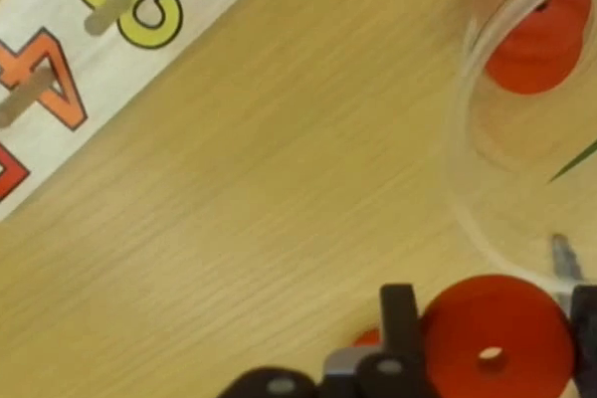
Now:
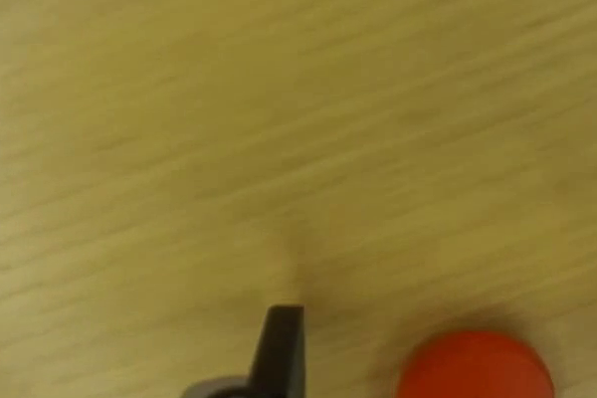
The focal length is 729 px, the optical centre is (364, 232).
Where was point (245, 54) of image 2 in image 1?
[227, 249]
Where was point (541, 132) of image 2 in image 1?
[375, 242]
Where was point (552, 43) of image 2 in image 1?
[366, 207]
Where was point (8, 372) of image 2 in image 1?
[171, 393]
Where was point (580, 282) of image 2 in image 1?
[420, 296]
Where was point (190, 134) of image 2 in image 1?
[215, 285]
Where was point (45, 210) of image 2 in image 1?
[164, 329]
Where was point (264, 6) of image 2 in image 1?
[229, 229]
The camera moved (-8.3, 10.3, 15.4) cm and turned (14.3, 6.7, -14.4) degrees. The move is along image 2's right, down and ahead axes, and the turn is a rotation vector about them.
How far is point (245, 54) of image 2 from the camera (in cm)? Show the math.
Match in image 1: (227, 249)
Lens distortion: small
Without the rotation = (227, 249) rotated by (-14.3, -6.7, 14.4) degrees = (107, 389)
Shift in y = 389 − 54 = 335 px
Pixels from centre = 389 − 232 = 157 px
Depth = (focal length × move down − pixels from centre × move ahead) / shift = (729 × 10.3 − 157 × 15.4) / 335 = (7508.7 − 2417.8) / 335 = 5090.9 / 335 = 15.2 cm
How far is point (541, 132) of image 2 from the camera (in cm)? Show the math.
Match in image 1: (375, 242)
Lens distortion: small
Without the rotation = (375, 242) rotated by (-14.3, -6.7, 14.4) degrees = (262, 419)
Shift in y = 419 − 132 = 287 px
Pixels from centre = 419 − 232 = 187 px
Depth = (focal length × move down − pixels from centre × move ahead) / shift = (729 × 10.3 − 187 × 15.4) / 287 = (7508.7 − 2879.8) / 287 = 4628.9 / 287 = 16.1 cm
